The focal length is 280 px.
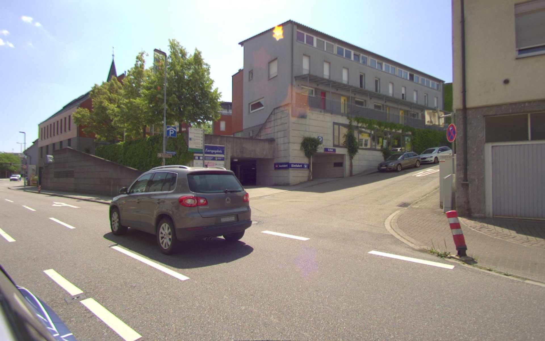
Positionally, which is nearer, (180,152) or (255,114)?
(180,152)

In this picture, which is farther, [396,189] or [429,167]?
[429,167]

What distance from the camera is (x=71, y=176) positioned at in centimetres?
2682

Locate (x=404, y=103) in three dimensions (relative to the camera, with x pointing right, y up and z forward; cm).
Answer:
(1593, 744, 3310)

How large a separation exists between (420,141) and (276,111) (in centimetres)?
1815

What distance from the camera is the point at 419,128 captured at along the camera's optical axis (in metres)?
31.3

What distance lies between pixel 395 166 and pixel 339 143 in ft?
16.1

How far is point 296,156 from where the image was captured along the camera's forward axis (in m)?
21.6

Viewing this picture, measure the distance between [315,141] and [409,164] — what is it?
8946mm

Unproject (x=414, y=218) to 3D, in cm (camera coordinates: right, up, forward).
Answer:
(440, -143, 852)

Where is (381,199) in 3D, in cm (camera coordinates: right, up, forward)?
(496, -129, 1247)

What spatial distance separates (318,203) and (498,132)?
6.53 m

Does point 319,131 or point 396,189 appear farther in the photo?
point 319,131

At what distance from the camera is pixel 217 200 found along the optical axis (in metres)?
4.67

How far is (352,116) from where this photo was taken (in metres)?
25.3

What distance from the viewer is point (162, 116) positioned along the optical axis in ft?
59.7

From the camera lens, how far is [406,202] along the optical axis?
38.1 feet

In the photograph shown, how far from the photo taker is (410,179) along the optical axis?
18.2 m

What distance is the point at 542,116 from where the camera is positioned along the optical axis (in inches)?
305

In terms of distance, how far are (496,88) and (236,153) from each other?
15618mm

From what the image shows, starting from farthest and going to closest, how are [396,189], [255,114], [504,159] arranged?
[255,114], [396,189], [504,159]

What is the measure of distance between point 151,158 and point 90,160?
21.0ft

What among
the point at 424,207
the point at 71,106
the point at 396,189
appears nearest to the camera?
the point at 424,207
